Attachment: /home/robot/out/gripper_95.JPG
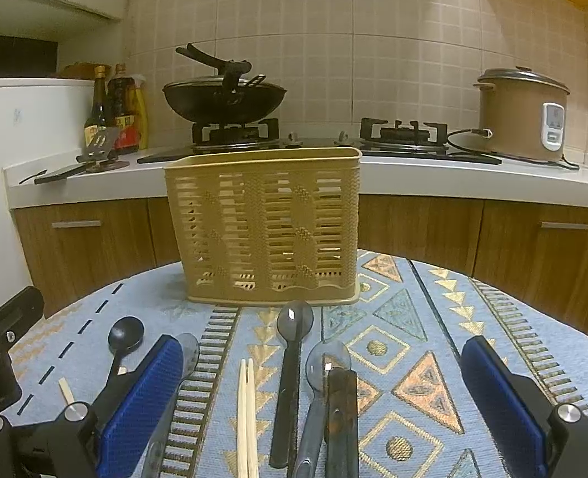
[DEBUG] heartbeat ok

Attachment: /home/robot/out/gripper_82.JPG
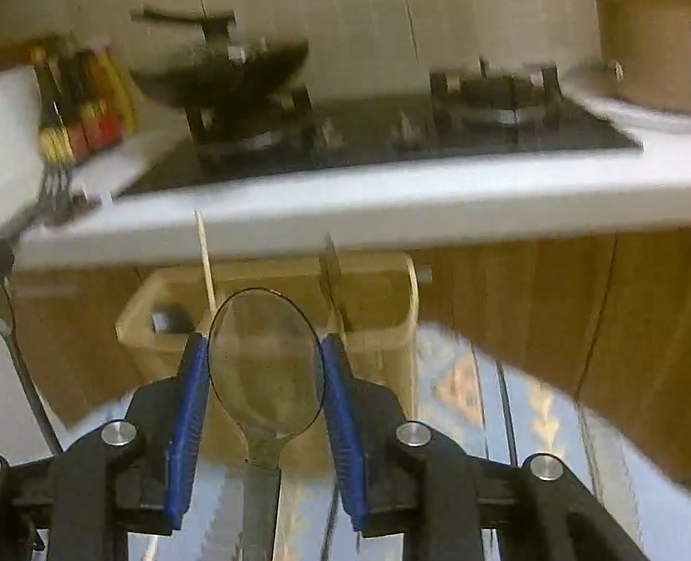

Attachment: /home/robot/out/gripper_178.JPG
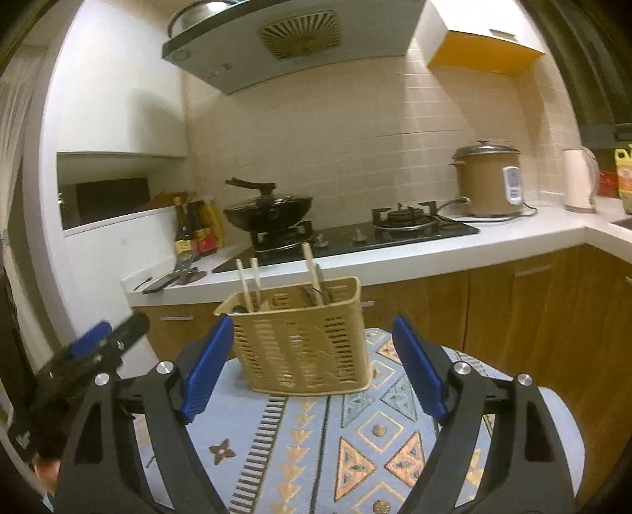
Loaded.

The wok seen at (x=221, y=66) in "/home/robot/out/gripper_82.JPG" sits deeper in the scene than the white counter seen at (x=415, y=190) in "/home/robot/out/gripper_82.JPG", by 0.080 m.
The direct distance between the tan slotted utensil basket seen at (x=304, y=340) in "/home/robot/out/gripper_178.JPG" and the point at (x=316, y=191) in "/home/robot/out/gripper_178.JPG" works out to 0.841 m.
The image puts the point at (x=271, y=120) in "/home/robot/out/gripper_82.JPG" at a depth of 0.690 m.
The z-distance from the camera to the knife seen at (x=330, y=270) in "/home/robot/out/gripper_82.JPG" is 0.283 m.
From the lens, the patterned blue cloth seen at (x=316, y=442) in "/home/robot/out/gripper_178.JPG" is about 0.224 m away.
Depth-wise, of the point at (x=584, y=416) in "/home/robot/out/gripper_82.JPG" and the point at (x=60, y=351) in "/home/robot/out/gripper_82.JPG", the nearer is the point at (x=584, y=416) in "/home/robot/out/gripper_82.JPG".
